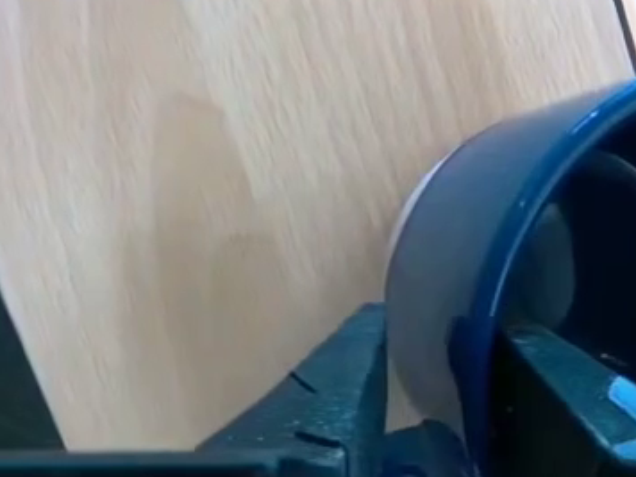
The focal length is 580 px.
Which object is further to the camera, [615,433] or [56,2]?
[56,2]

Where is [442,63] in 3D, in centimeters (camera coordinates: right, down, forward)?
(3.7, -5.2, 17.0)

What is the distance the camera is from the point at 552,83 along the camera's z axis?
0.173 m

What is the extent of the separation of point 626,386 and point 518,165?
0.039m

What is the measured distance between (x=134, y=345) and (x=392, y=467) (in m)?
0.079

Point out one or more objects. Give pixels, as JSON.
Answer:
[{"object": "handle", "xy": [415, 463]}]

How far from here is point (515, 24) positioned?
17.1cm

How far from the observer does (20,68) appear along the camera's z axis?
163 millimetres

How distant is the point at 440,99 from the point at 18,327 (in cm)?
13.3

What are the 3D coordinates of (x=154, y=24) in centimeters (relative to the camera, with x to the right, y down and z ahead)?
(-4.4, -5.8, 16.4)

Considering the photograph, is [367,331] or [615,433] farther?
[367,331]

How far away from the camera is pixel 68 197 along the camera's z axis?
165mm

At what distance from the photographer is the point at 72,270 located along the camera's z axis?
0.167m

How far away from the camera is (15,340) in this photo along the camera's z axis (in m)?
0.172

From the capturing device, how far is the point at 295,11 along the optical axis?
0.166 m

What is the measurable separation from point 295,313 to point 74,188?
2.69 inches

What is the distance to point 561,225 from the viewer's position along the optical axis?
0.160 meters

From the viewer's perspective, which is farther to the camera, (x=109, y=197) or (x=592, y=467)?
(x=109, y=197)
